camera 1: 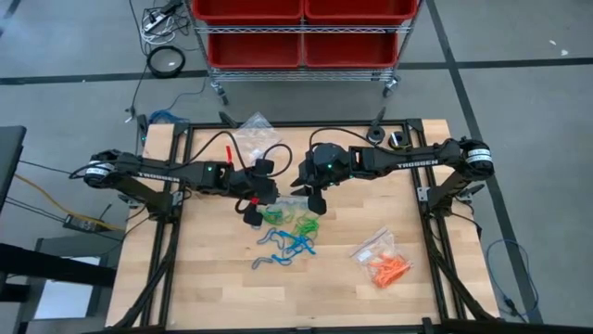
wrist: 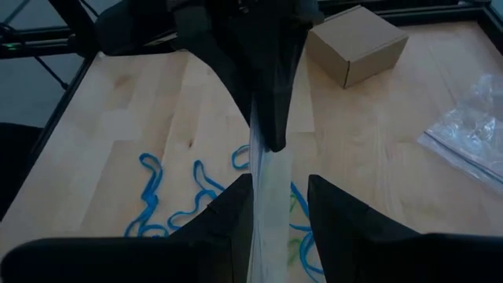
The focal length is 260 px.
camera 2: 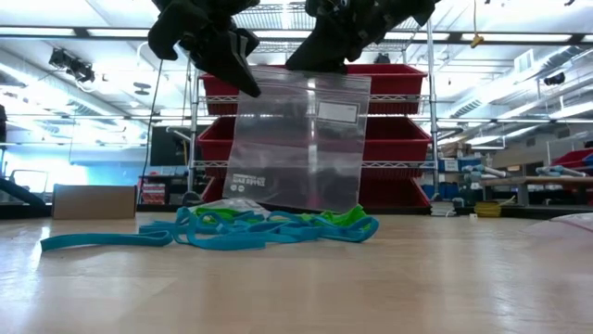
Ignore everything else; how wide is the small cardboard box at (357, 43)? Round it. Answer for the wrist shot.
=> 12 cm.
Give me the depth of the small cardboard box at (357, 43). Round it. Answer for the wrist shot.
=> 37 cm.
